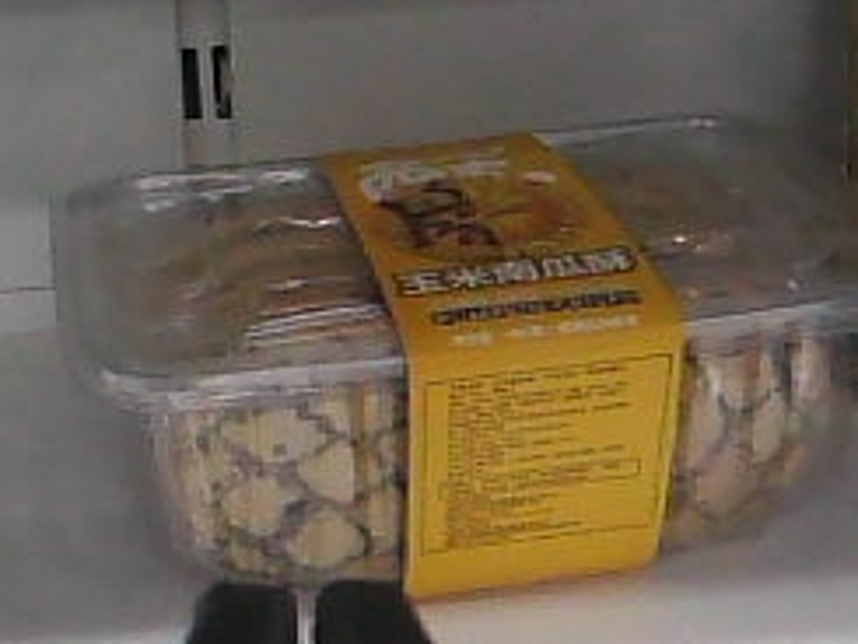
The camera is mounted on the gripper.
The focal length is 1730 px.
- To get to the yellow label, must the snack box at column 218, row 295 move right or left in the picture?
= right
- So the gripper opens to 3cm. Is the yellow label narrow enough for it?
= No
